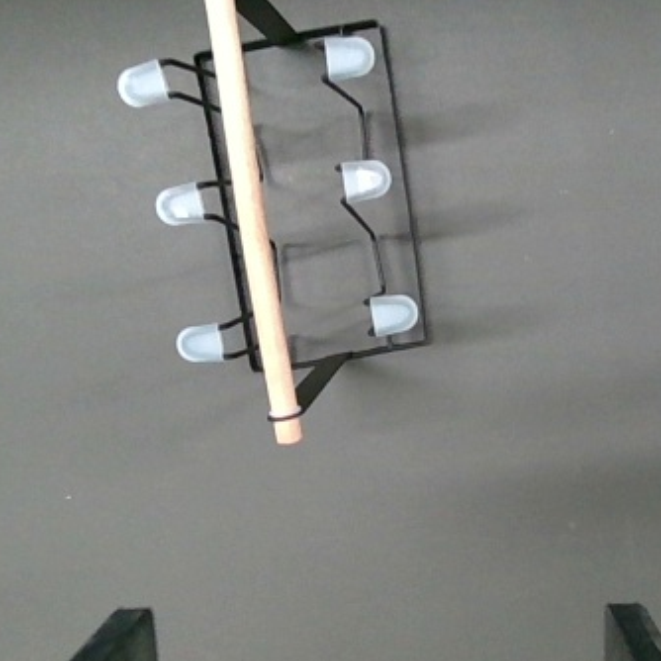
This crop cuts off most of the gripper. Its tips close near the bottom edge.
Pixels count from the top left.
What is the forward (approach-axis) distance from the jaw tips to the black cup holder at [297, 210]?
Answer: 0.402 meters
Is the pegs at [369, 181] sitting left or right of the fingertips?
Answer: left
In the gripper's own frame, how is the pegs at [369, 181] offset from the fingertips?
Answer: left 0.022 meters, up 0.137 meters and forward 0.246 meters
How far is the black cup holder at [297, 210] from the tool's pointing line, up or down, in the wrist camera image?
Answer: up 0.140 meters
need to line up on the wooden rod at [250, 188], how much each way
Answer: left 0.074 meters and up 0.128 meters
